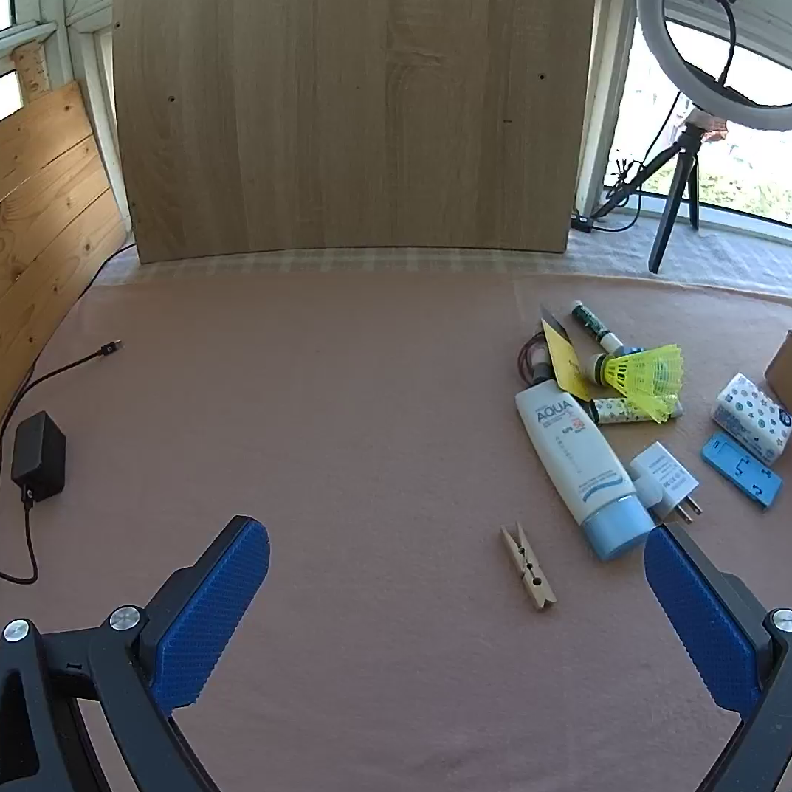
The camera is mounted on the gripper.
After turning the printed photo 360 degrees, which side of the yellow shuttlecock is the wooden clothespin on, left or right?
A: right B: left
B
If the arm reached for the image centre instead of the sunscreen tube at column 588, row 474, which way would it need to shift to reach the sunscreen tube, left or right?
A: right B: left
A
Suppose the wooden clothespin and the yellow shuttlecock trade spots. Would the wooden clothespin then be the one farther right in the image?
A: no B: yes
B
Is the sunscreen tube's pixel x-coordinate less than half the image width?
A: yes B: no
B
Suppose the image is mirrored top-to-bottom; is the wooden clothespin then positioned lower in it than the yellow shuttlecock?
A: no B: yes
A
